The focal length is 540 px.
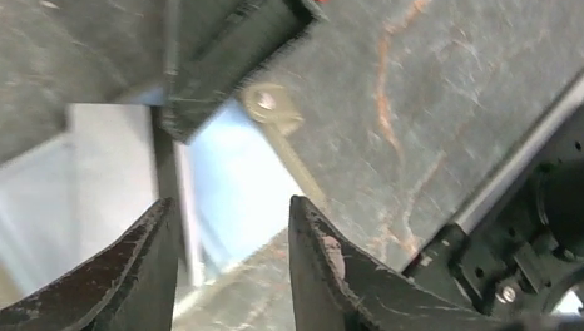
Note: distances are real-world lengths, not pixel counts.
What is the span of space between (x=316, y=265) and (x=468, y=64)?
0.319 meters

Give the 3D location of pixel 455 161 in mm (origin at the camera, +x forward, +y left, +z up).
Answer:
(358, -103, 3)

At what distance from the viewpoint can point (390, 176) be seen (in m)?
0.330

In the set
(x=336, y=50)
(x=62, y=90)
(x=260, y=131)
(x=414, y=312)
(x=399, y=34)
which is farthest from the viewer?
(x=399, y=34)

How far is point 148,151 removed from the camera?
246 millimetres

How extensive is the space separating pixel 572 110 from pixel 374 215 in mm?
204

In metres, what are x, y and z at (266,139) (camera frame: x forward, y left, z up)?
(0.283, 0.014, 0.014)

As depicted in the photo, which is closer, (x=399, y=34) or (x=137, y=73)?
(x=137, y=73)

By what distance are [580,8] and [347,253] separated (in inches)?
17.79

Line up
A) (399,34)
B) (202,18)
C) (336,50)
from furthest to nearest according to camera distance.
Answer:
(399,34) > (336,50) > (202,18)

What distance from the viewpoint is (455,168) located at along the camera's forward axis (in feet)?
1.168

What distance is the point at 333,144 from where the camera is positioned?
1.034 ft

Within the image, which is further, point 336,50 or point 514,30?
point 514,30

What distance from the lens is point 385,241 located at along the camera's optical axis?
31.8cm

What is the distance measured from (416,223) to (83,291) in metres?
0.270

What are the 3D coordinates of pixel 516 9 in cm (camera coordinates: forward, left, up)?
(42.4, -17.0, 11.9)

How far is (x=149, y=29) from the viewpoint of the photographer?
0.902 ft

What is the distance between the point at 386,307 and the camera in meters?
0.080

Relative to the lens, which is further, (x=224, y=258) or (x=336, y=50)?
(x=336, y=50)

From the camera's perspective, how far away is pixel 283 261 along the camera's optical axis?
10.99 inches

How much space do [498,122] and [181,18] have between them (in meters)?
0.257

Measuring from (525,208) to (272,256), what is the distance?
181 mm

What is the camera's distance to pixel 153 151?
24.8cm
